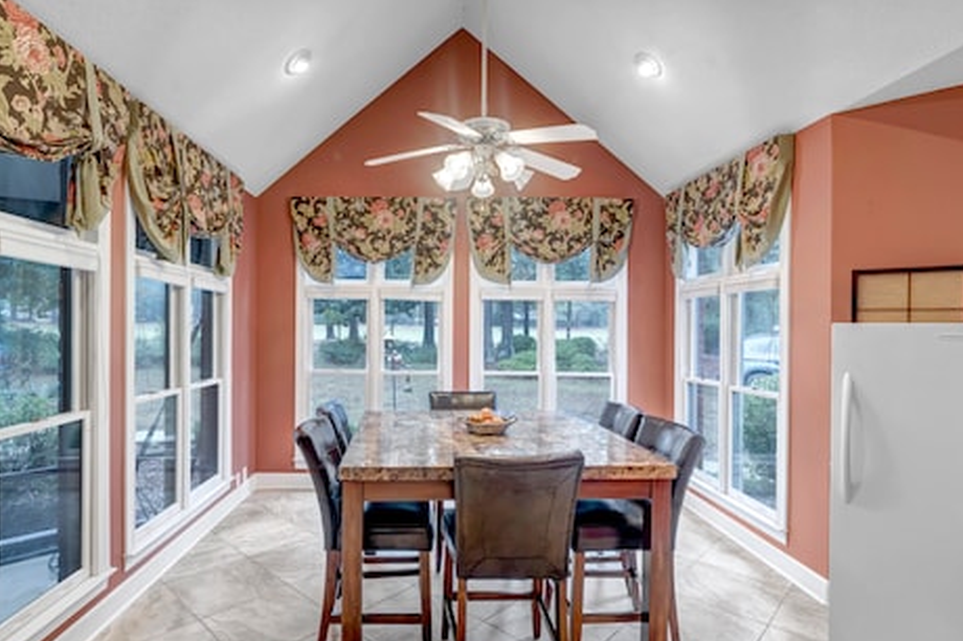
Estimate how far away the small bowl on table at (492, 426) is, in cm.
277.1
